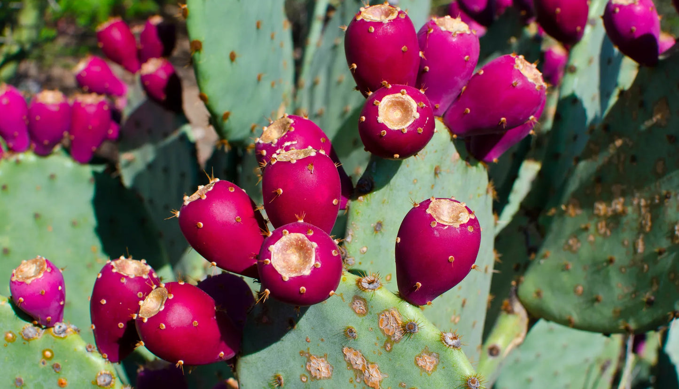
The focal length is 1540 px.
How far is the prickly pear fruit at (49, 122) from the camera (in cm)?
125.3
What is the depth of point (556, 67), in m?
1.496
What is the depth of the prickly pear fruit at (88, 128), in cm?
130.4
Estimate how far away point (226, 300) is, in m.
0.897
